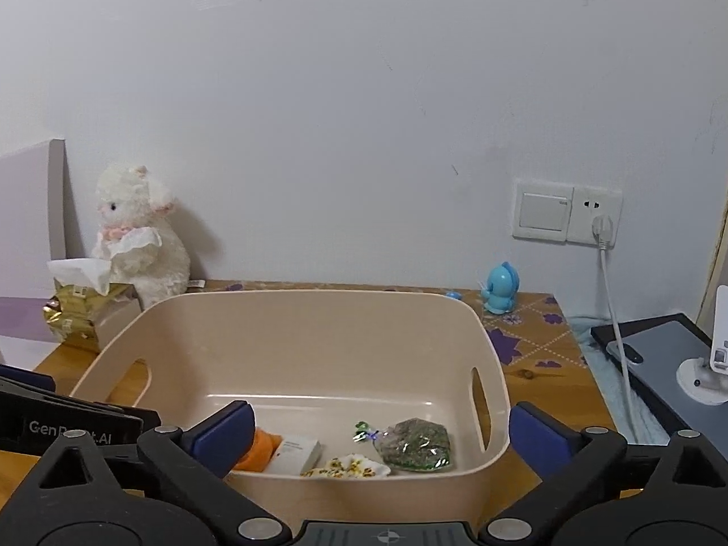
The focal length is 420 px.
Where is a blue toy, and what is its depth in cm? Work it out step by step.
Pixel: (502, 287)
Edge pixels: (495, 313), (505, 261)
Span in the image = sqrt((505 - 495)^2 + (313 - 261)^2) = 53 px
Physical span ≈ 7.5 cm
Distance = focal length * physical span / span in the image = 420 * 7.5 / 53 = 59.4 cm
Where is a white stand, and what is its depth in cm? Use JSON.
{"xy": [709, 387], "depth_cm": 45.4}
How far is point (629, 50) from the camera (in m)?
0.453
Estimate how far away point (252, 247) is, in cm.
65.5
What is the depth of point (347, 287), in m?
0.666
